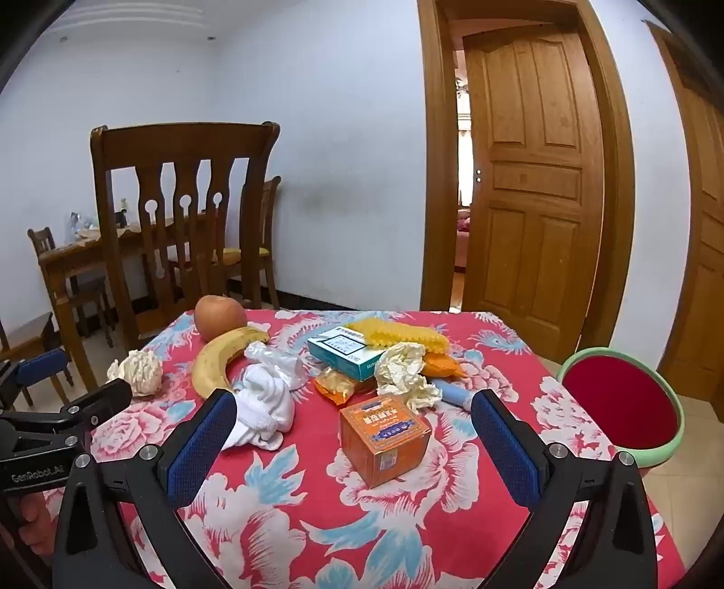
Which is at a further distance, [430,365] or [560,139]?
[560,139]

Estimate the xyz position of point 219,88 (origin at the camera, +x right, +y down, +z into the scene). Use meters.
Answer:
(-1.231, -2.008, 1.716)

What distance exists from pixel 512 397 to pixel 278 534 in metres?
0.26

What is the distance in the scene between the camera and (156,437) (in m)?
0.19

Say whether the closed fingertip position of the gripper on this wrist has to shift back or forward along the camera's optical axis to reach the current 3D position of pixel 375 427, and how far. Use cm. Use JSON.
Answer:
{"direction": "forward", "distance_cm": 4.3}

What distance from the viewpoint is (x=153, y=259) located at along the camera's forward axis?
0.45 metres

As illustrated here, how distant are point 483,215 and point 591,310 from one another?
80.6 centimetres

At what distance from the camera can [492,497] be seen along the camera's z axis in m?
0.15

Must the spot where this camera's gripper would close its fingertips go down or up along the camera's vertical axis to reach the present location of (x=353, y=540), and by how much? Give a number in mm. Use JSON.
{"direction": "down", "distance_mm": 105}

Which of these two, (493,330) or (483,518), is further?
(493,330)

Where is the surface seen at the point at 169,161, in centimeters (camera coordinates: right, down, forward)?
(-34.1, -27.3, 37.8)

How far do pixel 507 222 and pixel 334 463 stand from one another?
1.54 metres

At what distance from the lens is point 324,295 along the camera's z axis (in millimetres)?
1739

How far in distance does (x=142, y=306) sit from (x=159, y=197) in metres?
2.19

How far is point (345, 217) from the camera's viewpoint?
148.0cm

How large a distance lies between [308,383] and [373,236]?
4.030 feet

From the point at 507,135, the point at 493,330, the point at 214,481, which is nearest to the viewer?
the point at 214,481

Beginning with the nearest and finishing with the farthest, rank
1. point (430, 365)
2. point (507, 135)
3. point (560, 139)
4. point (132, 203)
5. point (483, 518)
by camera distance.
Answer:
point (483, 518) < point (430, 365) < point (560, 139) < point (507, 135) < point (132, 203)

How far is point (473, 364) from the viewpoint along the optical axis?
1.057ft

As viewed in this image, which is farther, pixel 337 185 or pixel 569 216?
pixel 337 185

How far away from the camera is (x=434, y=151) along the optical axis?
1085 mm

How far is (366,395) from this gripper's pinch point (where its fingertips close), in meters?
0.15

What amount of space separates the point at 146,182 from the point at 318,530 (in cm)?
56.6

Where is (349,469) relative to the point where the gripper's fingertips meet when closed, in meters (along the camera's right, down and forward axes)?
(-0.005, 0.083, 0.057)

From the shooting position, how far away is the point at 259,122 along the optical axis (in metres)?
1.59

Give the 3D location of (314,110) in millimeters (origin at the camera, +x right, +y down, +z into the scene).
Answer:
(-239, -1184, 1348)

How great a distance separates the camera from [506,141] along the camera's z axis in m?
1.17
